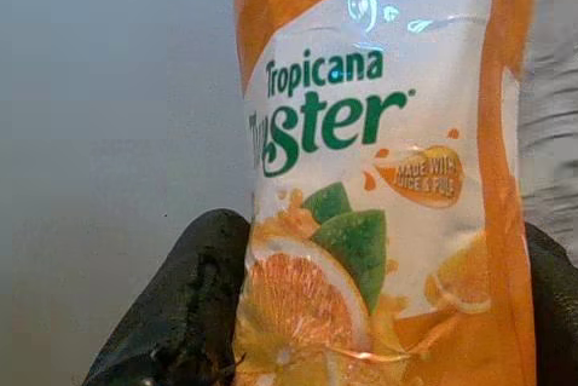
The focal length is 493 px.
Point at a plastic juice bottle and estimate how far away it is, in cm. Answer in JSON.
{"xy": [390, 210], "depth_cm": 6.5}
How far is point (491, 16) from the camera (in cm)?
6.9
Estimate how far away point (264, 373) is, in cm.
6.6
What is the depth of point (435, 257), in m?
0.07
